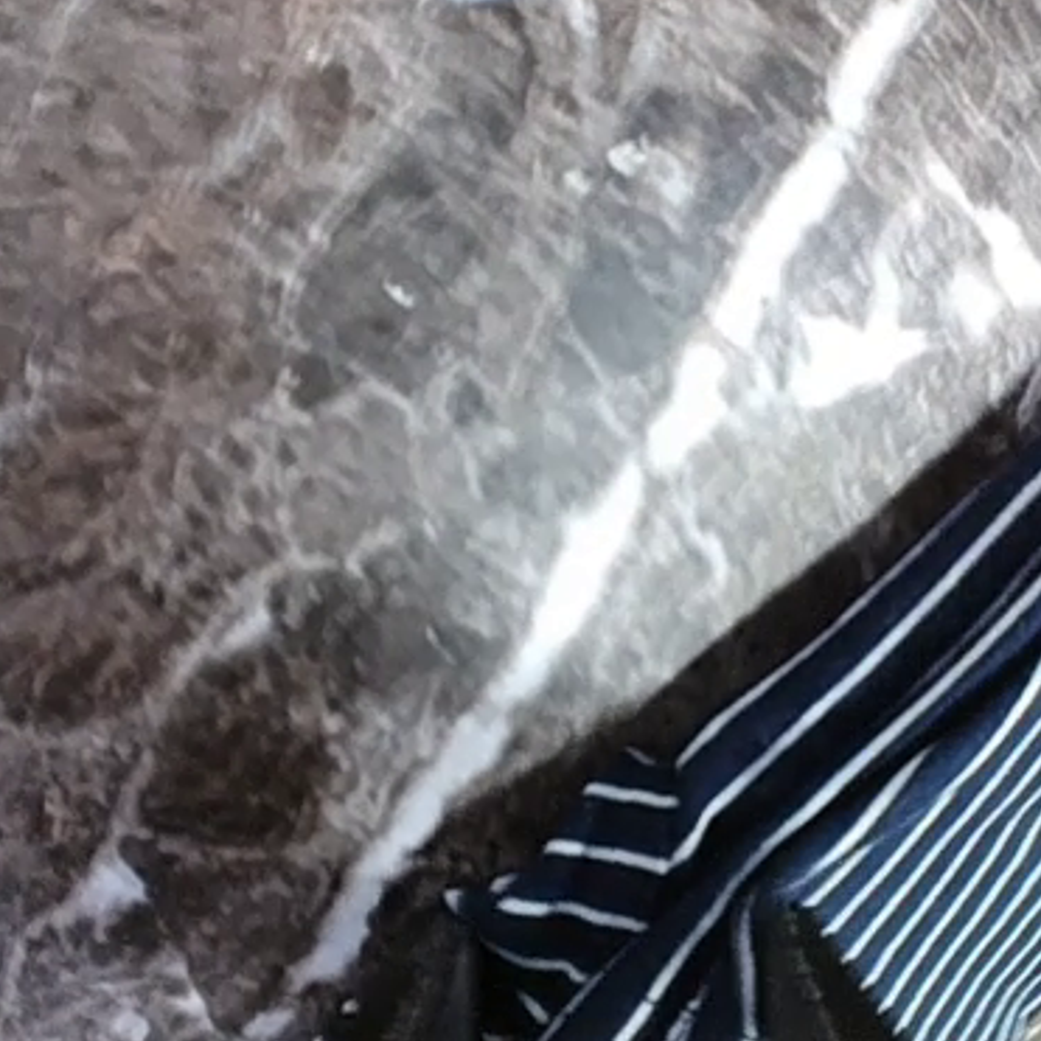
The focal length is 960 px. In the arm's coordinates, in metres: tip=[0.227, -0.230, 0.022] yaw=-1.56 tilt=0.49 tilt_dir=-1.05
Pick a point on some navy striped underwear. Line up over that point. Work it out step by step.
Navy striped underwear: at (966, 773)
Going straight down, the gripper lands at: (614, 949)
Error right in the picture: about 0.044 m
Error up in the picture: about 0.012 m
Picture right, in the arm's axes = (cos(yaw), sin(yaw)) = (cos(-1.56), sin(-1.56)) = (0.011, -1.000)
Picture up, in the arm's axes = (-sin(yaw), cos(yaw)) = (1.000, 0.011)
Move = error right * picture right + error up * picture up = 0.044 * (0.011, -1.000) + 0.012 * (1.000, 0.011) = (0.012, -0.044) m
Goal = tip + move = (0.227, -0.230) + (0.012, -0.044) = (0.239, -0.274) m
Length of the move = sqrt(0.012^2 + (-0.044)^2) = 0.046 m
Lined up already (within 0.02 m)? 0.046 >= 0.02, so no
